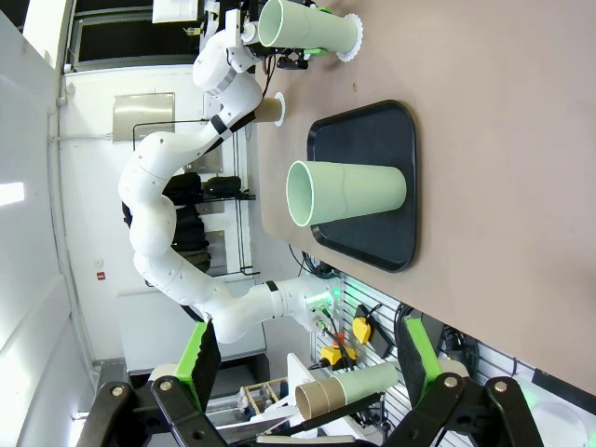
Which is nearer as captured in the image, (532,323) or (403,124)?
(532,323)

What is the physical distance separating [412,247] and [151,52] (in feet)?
14.572

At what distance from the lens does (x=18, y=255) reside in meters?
2.408

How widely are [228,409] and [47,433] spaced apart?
2.060 m

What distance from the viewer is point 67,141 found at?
3420 millimetres

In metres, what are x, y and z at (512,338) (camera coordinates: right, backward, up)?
(0.245, -0.323, -0.122)

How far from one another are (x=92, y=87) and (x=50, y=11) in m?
1.317

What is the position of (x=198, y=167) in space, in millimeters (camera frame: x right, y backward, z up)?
(-1228, -3935, 791)

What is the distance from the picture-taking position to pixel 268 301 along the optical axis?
0.952 metres

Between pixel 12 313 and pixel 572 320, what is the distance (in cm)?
346.4

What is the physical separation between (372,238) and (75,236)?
4.284m

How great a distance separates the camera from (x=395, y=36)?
437mm

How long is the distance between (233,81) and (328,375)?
89.8 cm

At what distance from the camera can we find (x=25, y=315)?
7.866 feet

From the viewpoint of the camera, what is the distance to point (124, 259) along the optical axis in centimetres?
389.7

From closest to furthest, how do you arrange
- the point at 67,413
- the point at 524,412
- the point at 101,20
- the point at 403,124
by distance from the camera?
the point at 524,412
the point at 403,124
the point at 67,413
the point at 101,20

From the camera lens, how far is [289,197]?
48.0cm

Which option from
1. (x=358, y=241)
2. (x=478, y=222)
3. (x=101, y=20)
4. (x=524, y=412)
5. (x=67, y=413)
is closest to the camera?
(x=524, y=412)

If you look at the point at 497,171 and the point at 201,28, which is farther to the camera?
the point at 201,28

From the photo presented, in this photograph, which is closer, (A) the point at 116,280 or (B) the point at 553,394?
(B) the point at 553,394

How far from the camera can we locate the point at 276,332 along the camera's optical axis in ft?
13.256

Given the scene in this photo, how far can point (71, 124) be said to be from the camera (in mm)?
3405

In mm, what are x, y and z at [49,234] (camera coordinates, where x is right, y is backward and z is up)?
(-2962, -3236, -22)
